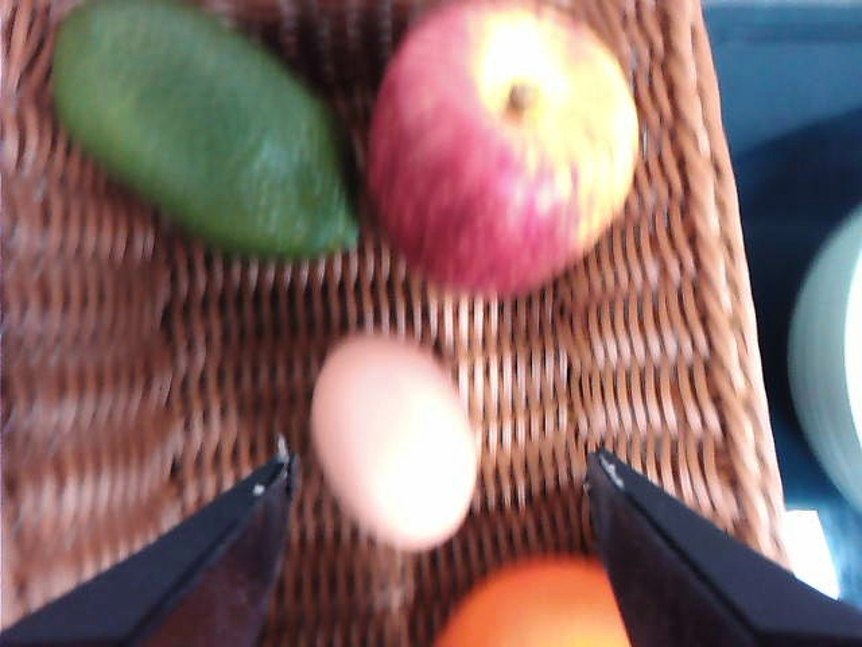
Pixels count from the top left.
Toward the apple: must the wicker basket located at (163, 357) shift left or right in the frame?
right
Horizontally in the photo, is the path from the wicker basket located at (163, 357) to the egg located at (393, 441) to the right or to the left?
right
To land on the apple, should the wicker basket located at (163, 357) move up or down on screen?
up
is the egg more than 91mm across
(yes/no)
no
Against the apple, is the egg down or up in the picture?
down
